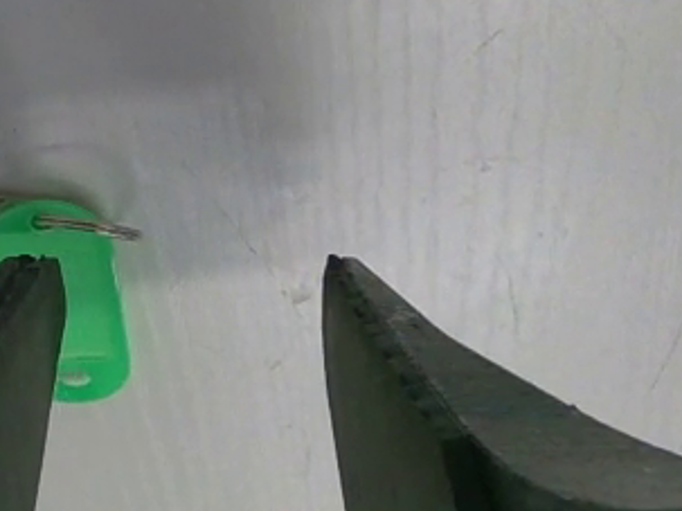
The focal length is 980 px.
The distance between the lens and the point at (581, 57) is 0.159 metres.
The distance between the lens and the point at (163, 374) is 0.196 metres.
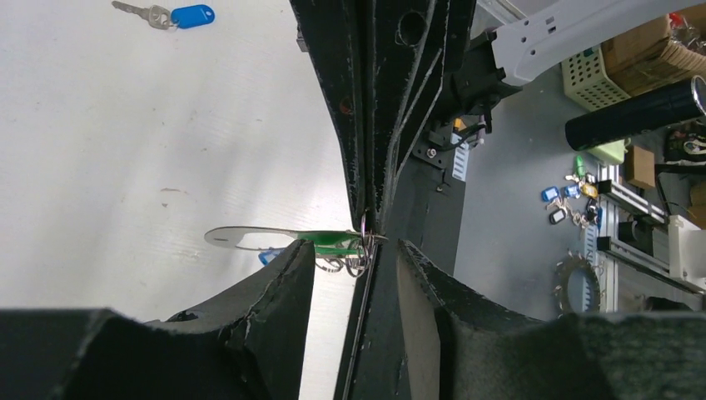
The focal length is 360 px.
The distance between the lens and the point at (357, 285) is 0.457 metres.
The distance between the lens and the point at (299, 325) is 0.109 metres.
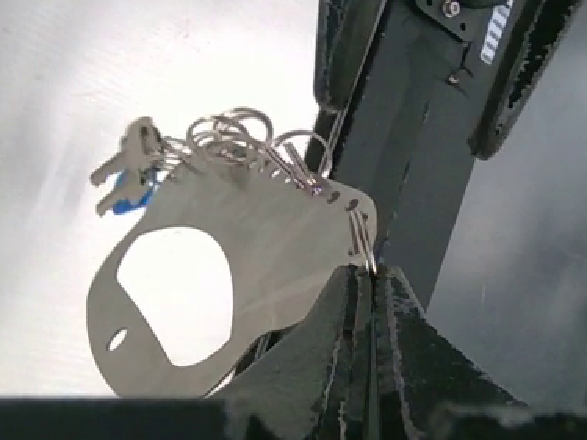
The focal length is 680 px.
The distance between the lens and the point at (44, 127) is 0.384 metres.
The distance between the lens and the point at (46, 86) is 0.382 metres.
